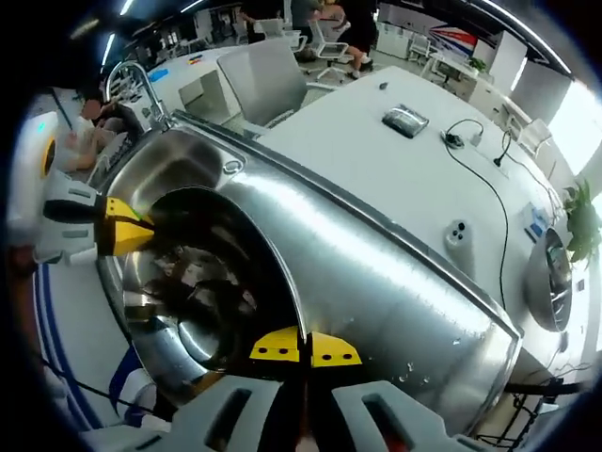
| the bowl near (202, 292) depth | 0.157m |
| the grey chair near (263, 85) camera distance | 0.733m |
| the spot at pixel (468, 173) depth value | 0.435m |
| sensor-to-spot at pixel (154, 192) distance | 0.502m |
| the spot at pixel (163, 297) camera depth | 0.148m |
